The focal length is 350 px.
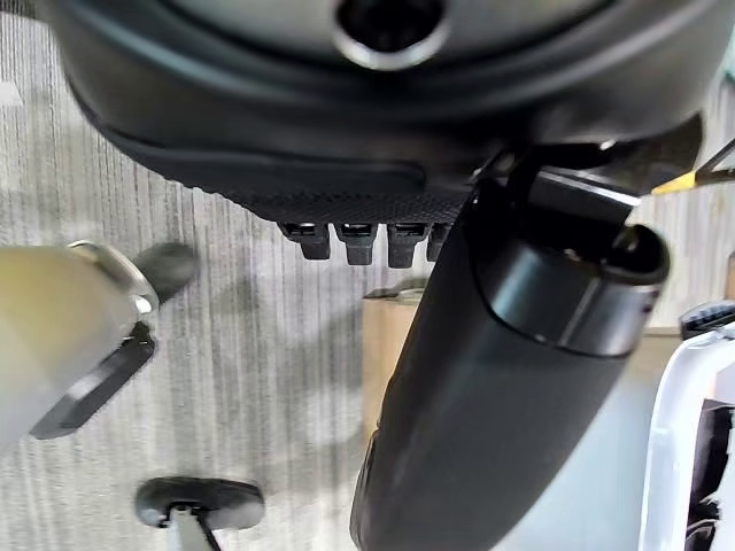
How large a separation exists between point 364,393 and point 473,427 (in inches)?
24.51

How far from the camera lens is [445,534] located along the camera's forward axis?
7.4 cm

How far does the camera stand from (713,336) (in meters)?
0.318

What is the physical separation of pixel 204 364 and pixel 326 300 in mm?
214

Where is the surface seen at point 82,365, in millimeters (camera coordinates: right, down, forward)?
(-163, 40, 188)

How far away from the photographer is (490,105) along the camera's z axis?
47 millimetres

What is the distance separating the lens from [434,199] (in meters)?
0.078

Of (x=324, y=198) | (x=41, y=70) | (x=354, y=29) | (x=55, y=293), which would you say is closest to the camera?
(x=354, y=29)

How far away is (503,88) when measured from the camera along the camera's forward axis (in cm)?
4.6

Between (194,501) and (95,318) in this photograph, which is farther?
(194,501)

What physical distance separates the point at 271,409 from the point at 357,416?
0.160 meters

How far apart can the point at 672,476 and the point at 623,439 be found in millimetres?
37

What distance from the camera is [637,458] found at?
26.5cm

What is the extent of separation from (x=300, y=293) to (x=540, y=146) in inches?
22.34

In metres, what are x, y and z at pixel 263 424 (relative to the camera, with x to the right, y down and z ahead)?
(-0.199, 0.221, 0.579)

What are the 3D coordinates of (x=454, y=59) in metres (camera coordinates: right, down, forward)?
(0.009, -0.029, 0.043)

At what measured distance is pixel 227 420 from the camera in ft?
1.823

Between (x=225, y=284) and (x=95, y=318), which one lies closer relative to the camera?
(x=95, y=318)

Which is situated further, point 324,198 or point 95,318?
point 95,318

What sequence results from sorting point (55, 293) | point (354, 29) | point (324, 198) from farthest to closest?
point (55, 293) → point (324, 198) → point (354, 29)

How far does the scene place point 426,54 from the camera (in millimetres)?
43

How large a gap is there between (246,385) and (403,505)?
1.817 ft

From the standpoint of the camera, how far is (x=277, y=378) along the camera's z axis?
0.585 metres
